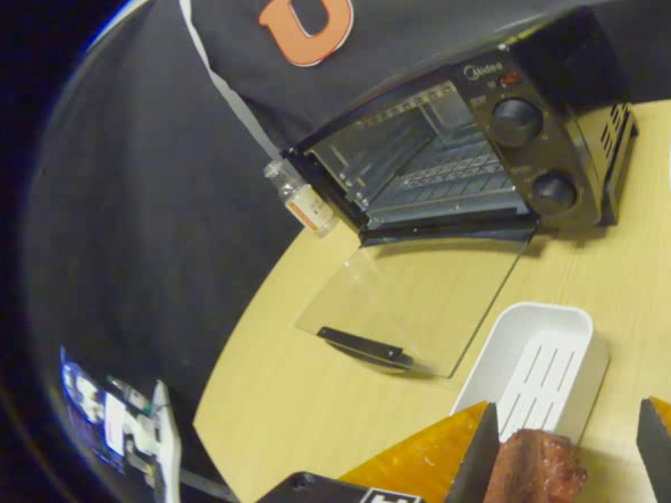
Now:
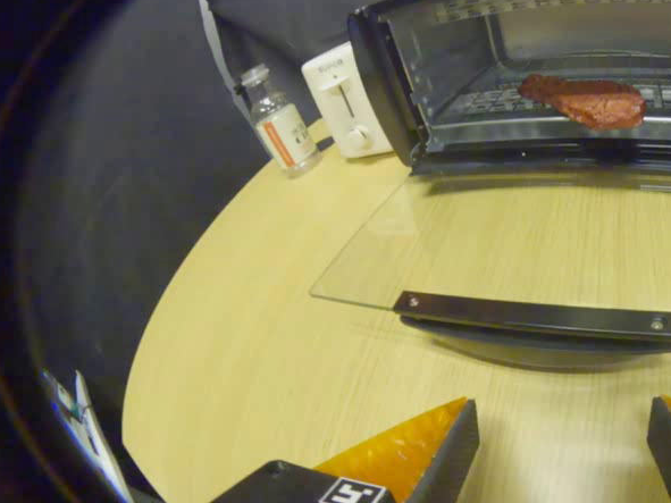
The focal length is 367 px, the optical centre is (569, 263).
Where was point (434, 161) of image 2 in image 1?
[375, 236]
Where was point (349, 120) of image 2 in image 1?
hidden
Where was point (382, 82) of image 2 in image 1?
[322, 189]
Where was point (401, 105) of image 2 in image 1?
[340, 202]
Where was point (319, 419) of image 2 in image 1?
[300, 391]
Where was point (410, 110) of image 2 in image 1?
[348, 204]
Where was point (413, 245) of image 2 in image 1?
[359, 295]
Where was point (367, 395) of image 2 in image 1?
[320, 379]
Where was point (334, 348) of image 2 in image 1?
[314, 354]
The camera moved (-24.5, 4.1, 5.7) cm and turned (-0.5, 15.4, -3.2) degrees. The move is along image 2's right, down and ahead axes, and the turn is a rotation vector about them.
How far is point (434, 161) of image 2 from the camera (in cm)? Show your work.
Match in image 1: (375, 236)
Lens distortion: too large to triangulate
Estimated depth ≈ 29.3 cm
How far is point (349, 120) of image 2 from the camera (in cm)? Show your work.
Match in image 1: hidden, so can't triangulate
Estimated depth ≈ 32.8 cm
